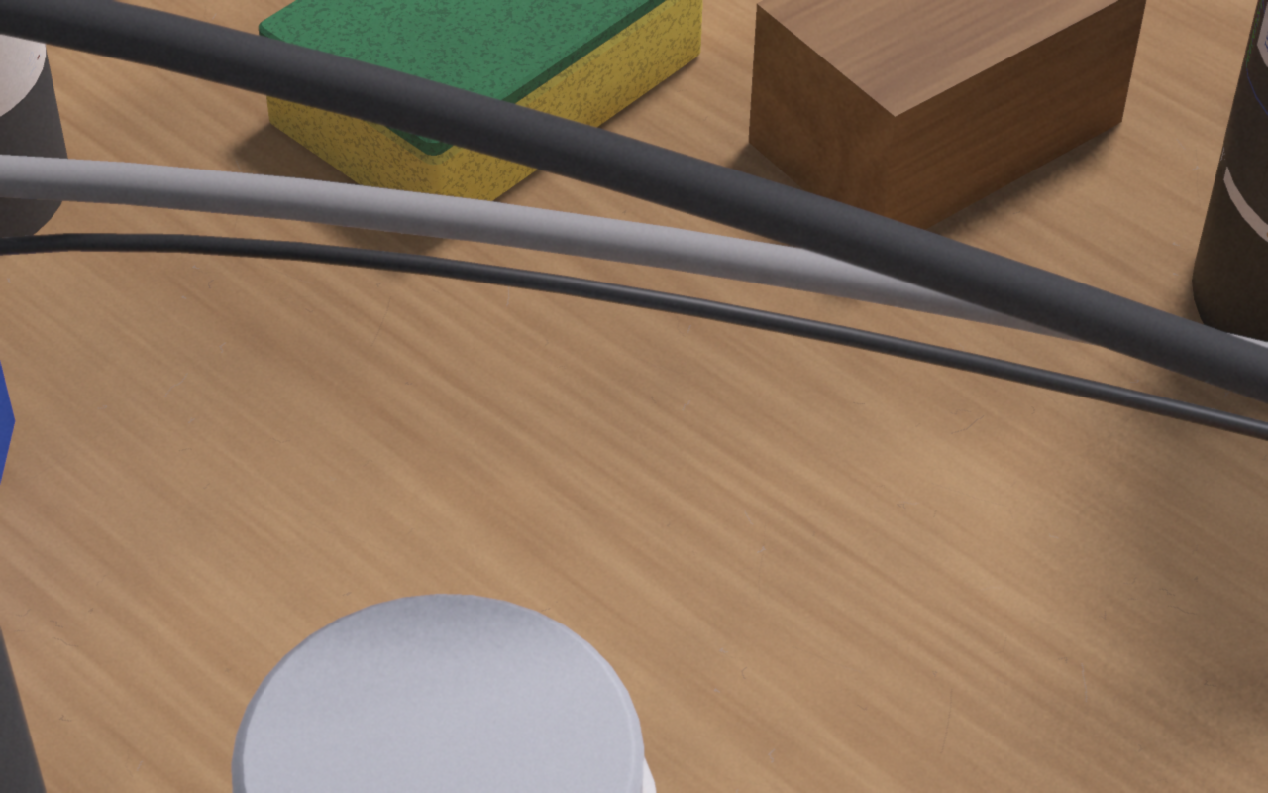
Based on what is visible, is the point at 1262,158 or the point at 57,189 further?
the point at 1262,158

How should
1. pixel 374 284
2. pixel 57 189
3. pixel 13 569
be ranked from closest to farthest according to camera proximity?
pixel 57 189 < pixel 13 569 < pixel 374 284

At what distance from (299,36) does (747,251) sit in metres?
0.23

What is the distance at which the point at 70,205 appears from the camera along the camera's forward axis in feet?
2.11

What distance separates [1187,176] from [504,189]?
0.569ft

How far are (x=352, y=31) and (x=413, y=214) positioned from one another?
0.700 ft

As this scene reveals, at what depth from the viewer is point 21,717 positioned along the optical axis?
0.32 metres

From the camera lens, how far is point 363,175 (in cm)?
64.2

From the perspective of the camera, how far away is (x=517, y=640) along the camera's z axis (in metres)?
0.41

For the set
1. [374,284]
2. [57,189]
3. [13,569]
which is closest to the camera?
[57,189]

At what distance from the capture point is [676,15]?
2.173ft

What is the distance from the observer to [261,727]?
0.40 meters

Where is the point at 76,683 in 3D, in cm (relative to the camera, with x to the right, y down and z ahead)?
(-11.8, 6.1, 54.4)

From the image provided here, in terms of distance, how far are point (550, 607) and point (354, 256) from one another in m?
0.15

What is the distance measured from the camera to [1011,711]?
542mm

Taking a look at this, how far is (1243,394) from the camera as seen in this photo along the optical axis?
41.0 centimetres

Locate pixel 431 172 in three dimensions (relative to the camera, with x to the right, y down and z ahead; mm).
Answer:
(-49, -54, 619)

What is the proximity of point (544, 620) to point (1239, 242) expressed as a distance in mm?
249

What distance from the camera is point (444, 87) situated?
385 millimetres

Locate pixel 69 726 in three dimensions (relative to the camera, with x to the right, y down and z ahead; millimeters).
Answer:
(-118, 69, 537)

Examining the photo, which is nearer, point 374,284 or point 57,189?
point 57,189

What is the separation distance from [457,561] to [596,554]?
0.101ft
